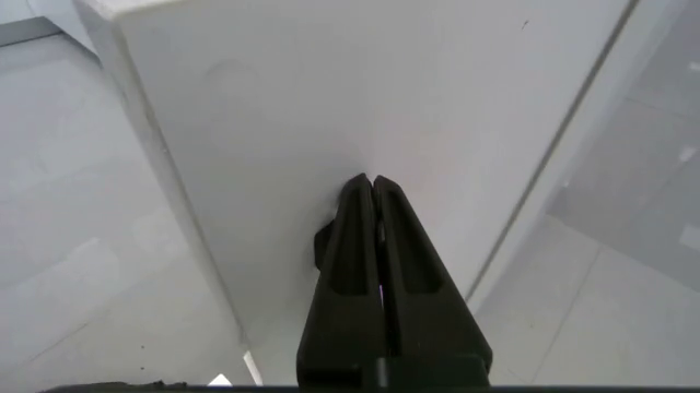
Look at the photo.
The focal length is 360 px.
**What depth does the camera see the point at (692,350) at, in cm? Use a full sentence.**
In this image, the depth of the point at (692,350) is roughly 72.8 centimeters.

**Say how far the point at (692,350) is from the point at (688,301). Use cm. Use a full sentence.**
The actual distance between the point at (692,350) and the point at (688,301) is close to 12.3 centimeters.

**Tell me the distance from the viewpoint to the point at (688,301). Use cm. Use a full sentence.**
From the lens, the point at (688,301) is about 79.8 centimeters away.

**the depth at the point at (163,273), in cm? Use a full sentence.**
The distance between the lens and the point at (163,273) is 86.1 centimeters.

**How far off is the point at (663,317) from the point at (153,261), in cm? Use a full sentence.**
The estimated distance from the point at (663,317) to the point at (153,261) is 119.7 centimeters.

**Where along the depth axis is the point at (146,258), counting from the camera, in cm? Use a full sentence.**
The image puts the point at (146,258) at a depth of 89.3 centimeters.

